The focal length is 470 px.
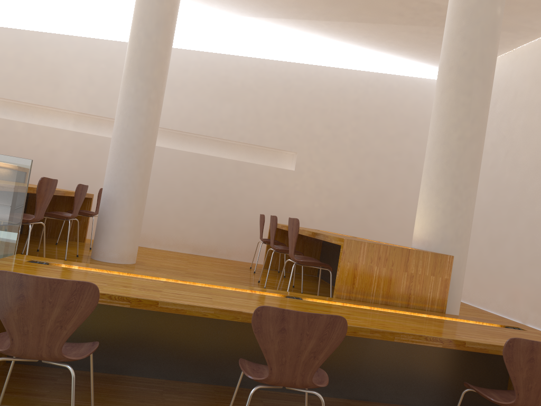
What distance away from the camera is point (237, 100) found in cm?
655

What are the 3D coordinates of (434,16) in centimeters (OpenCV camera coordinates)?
(184, -210, 527)

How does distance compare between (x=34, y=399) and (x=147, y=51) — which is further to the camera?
(x=147, y=51)

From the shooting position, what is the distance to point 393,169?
688 cm

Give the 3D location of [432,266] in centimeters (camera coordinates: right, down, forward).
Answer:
(106, 42, 307)

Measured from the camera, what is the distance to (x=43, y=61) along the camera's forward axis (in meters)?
6.17

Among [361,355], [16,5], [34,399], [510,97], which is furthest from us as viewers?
[16,5]

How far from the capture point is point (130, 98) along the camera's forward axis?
14.7 feet

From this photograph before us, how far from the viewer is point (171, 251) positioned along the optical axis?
20.9 feet

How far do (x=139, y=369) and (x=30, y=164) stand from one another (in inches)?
52.8

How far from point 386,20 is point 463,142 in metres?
2.62

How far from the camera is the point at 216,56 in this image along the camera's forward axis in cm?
651

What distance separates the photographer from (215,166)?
6495mm

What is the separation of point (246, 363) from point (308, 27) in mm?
5137

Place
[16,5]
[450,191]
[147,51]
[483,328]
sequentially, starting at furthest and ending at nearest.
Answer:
[16,5] → [147,51] → [450,191] → [483,328]

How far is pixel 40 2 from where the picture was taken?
20.6ft

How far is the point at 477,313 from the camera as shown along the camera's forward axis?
16.6ft

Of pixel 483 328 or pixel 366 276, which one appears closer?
pixel 483 328

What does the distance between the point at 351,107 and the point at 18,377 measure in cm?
550

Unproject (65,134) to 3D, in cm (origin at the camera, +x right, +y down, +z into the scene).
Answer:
(-272, -91, 620)

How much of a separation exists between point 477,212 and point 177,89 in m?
4.28

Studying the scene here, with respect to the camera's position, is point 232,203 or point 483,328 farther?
point 232,203

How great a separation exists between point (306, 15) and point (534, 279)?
398 cm
